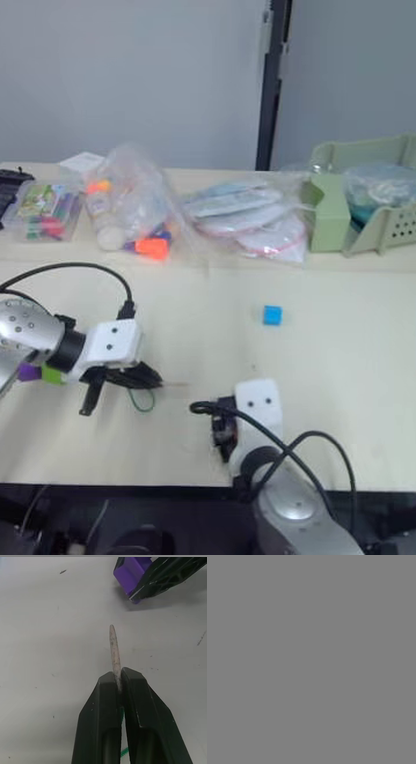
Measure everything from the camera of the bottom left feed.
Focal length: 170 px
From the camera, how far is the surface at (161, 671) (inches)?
5.2
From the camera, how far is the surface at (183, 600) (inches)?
5.9
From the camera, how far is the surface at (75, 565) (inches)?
7.1
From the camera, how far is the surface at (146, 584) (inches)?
5.0
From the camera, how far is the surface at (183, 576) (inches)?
5.0
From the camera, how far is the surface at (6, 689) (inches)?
5.7
